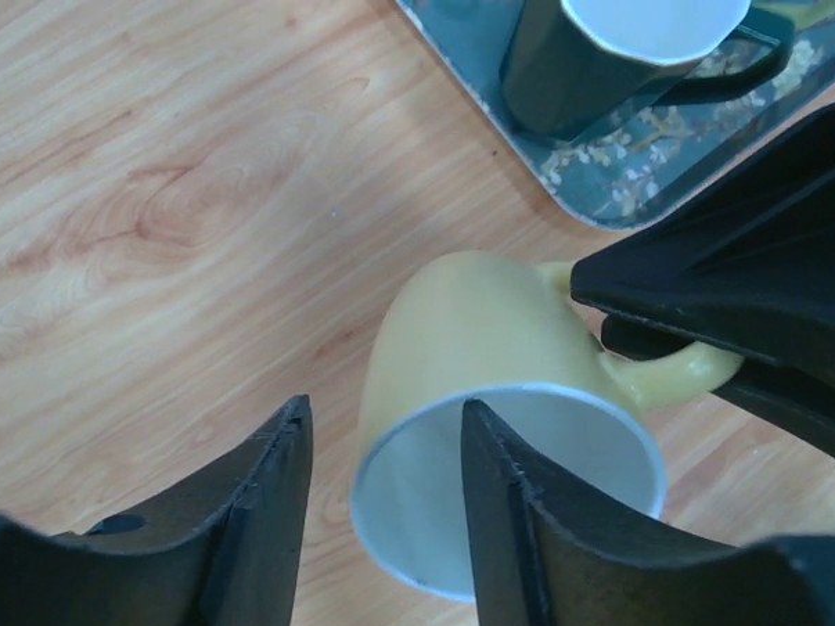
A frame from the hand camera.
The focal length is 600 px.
Along where the gripper points, the separation between its tips and the floral tray at (x=623, y=176) is 0.21 m.
Aligning the TCP with the mug at (x=485, y=335) requires a shift to the right.
Centering the tool tip on the floral tray at (x=623, y=176) calls for a sideways translation of 0.13 m to the right.
